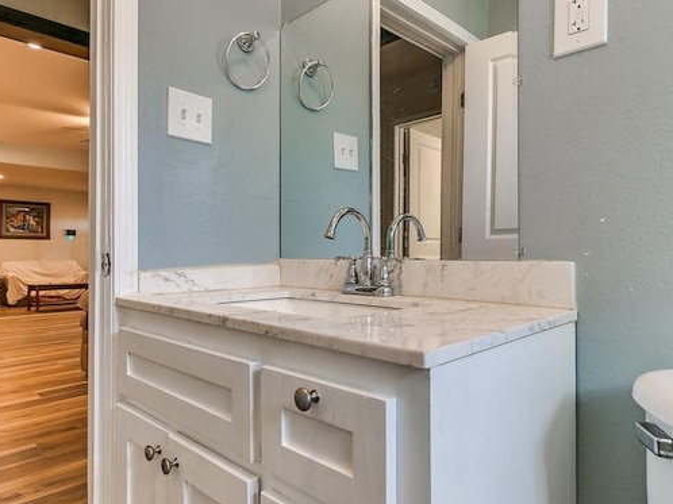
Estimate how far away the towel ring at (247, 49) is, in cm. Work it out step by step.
Opposite edges: (246, 31), (246, 92)
Actual span: about 19.0 cm
Span in pixels = 92 - 31 = 61 px
Focal length: about 440 px
Depth = focal length * actual span / span in pixels = 440 * 19.0 / 61 = 137.0 cm
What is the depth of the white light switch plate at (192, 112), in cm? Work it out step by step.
Opposite edges: (169, 86), (210, 144)
Actual span: about 19.8 cm
Span in pixels = sqrt((210 - 169)^2 + (144 - 86)^2) = 71 px
Depth = focal length * actual span / span in pixels = 440 * 19.8 / 71 = 122.7 cm
